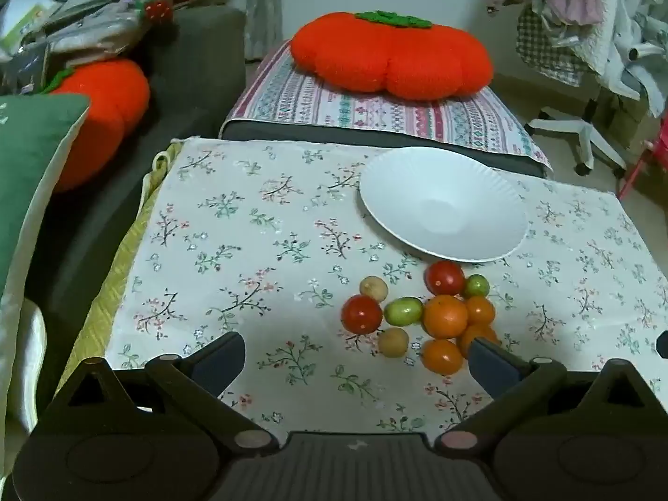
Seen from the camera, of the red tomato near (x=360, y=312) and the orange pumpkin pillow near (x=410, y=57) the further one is the orange pumpkin pillow.
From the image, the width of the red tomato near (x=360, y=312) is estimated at 3.7 cm.
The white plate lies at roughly 44.6 cm from the camera.
